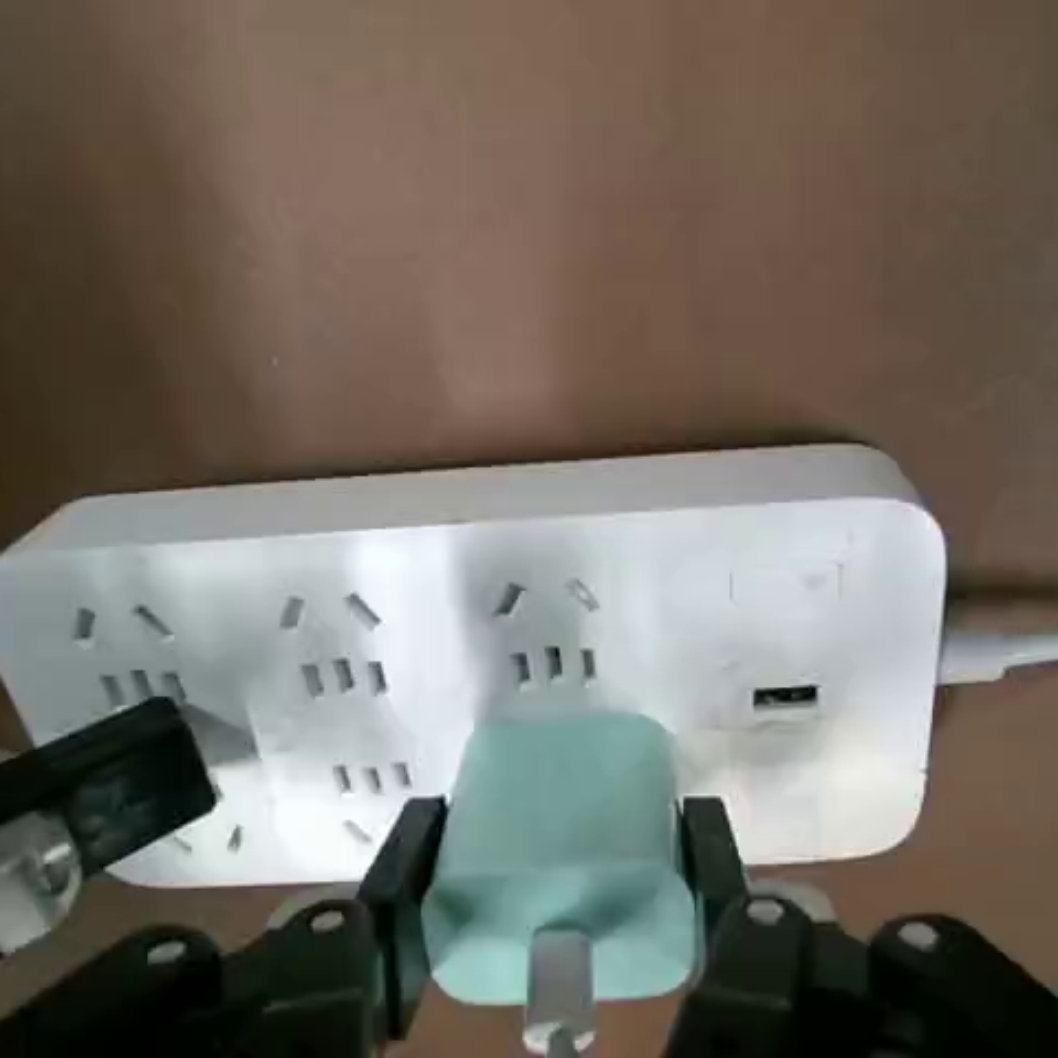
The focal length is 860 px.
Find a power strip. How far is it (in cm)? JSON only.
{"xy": [836, 583], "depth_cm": 15.5}
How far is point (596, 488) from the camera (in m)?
0.16
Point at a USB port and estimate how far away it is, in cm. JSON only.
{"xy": [787, 697], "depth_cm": 16.6}
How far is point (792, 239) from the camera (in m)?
0.16
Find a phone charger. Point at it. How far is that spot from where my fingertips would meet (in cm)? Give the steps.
Where the fingertips would meet: pixel (571, 831), depth: about 15.6 cm
Phone charger: pixel (560, 869), depth: about 12.4 cm
Forward = object depth - fingertip depth = 12.4 - 15.6 = -3.2 cm
Right of the fingertips: about 0.0 cm
Down from the fingertips: about -0.5 cm
Total distance = sqrt(forward^2 + right^2 + down^2) = sqrt((-3.2)^2 + 0.0^2 + (-0.5)^2) = 3.2 cm
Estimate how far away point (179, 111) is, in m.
0.15
